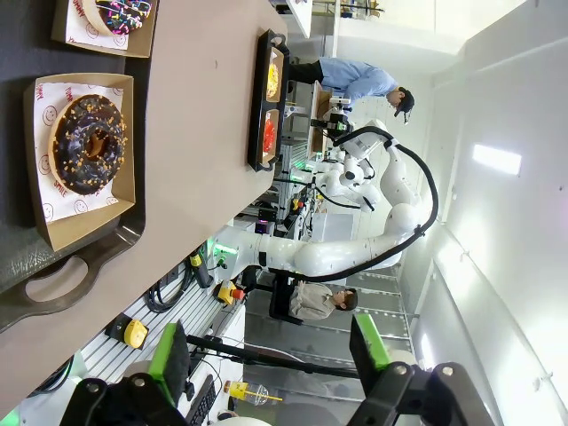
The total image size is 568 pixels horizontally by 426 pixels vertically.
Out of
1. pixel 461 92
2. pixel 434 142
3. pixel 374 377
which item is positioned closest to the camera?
pixel 374 377

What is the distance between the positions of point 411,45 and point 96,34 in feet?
14.82

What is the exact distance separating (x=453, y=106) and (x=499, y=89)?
1.39 metres

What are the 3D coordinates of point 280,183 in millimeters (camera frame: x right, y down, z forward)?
(21, -297, 2639)

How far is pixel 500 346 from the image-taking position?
2020 millimetres

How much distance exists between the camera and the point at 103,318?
13.89 inches

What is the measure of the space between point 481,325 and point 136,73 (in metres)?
3.12

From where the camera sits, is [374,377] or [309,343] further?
[309,343]

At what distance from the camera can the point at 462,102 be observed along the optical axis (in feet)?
11.57

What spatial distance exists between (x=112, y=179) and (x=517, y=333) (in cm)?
262.3

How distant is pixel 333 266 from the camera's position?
101.1cm

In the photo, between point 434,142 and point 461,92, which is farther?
point 434,142

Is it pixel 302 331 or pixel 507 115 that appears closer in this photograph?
pixel 507 115

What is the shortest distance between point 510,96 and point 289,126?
2249mm

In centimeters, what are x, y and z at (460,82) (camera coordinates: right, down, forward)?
(248.2, -186.1, 363.0)

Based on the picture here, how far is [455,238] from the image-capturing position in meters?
3.45

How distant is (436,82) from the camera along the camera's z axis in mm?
4200

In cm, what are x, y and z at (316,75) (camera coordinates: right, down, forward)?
(31.0, -116.9, 243.5)

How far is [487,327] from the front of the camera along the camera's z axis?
2.30 meters

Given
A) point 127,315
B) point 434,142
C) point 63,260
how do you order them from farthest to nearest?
point 434,142
point 127,315
point 63,260

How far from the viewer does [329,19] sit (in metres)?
3.76

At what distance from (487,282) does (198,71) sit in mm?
2993

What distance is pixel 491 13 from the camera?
2731 millimetres
